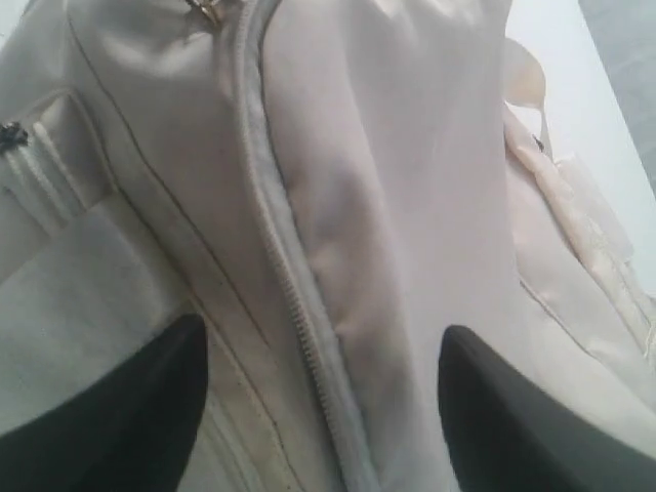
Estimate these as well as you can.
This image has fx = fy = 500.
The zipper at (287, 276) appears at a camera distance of 12.2cm.
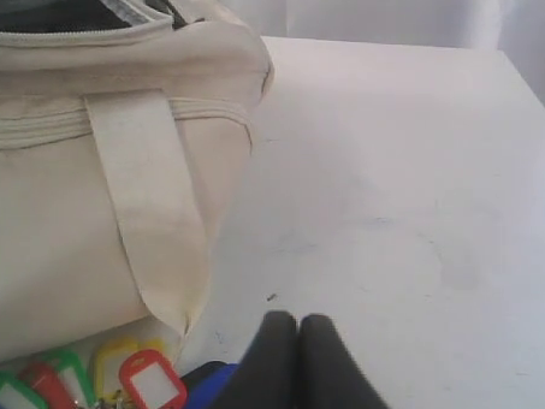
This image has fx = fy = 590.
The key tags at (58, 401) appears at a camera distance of 27.9cm.
